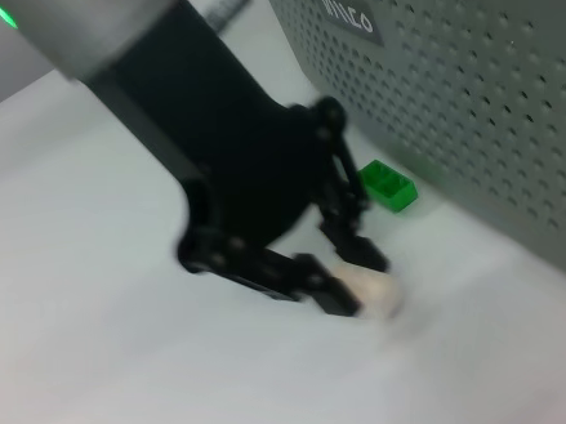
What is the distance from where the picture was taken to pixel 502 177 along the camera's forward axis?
30.9 cm

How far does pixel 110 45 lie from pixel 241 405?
0.176 metres

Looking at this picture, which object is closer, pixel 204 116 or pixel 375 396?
pixel 204 116

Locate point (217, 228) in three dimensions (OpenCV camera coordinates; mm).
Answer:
(-23, 6, 272)

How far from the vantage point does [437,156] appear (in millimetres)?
351

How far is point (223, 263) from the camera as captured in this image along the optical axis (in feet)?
0.895

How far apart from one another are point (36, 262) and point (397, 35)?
28.8cm

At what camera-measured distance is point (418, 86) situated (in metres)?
0.321

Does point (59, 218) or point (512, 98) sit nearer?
point (512, 98)

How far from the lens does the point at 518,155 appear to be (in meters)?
0.286

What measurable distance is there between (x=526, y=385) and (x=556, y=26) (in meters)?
0.142

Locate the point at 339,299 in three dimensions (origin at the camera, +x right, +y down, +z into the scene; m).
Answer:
(0.022, 0.034, 0.306)

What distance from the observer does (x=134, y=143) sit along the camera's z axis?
54.2 centimetres

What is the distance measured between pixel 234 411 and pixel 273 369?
25 millimetres

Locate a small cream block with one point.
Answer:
[374, 293]

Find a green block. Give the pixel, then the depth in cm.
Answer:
(388, 187), 39.1 cm

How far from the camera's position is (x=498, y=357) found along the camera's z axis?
31.2 cm

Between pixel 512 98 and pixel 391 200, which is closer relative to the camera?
pixel 512 98

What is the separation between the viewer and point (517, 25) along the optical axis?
233mm
